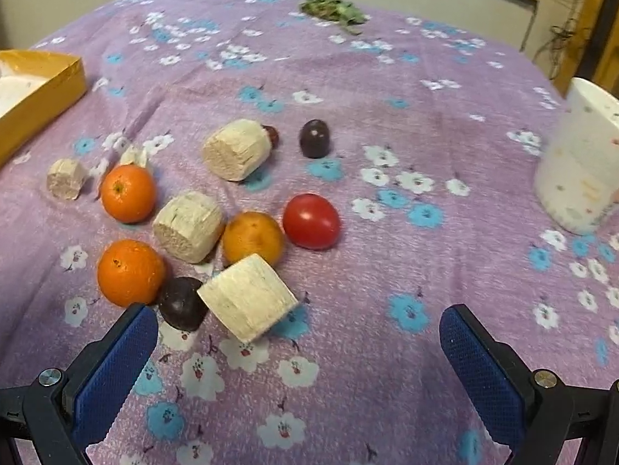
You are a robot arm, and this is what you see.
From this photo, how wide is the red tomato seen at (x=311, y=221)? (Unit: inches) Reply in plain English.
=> From the image, the width of the red tomato seen at (x=311, y=221) is estimated at 1.3 in.
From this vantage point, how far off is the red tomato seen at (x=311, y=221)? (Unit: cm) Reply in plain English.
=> The range from the camera to the red tomato seen at (x=311, y=221) is 17.7 cm.
